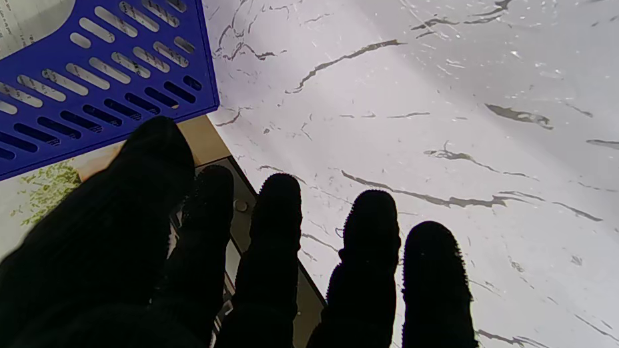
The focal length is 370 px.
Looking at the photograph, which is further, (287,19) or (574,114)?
(287,19)

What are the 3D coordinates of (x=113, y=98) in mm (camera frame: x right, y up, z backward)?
(-224, 86, -386)

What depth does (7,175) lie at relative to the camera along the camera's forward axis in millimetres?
358

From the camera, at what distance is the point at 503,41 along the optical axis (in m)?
0.159

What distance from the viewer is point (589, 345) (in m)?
0.179

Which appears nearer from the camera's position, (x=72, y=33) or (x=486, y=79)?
(x=486, y=79)

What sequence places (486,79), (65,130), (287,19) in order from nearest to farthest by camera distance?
1. (486,79)
2. (287,19)
3. (65,130)

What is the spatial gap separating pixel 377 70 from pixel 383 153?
0.053 metres

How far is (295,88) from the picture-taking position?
0.302 meters

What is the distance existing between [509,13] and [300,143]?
19.9 cm

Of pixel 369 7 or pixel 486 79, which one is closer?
pixel 486 79

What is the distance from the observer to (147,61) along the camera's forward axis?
39.6 centimetres

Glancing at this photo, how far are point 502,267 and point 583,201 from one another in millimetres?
58

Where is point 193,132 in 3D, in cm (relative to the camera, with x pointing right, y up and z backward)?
(-24.5, 8.8, -73.8)

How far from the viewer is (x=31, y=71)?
33.0cm

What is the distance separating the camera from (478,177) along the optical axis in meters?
0.193

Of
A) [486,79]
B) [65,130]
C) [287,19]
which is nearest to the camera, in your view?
[486,79]

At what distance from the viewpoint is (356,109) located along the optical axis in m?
0.249

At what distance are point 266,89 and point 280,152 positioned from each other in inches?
2.58

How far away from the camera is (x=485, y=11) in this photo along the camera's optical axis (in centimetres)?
16.0

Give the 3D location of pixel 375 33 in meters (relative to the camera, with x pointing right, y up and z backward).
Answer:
(0.036, 0.079, -0.212)

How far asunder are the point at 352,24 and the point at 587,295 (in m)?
0.176
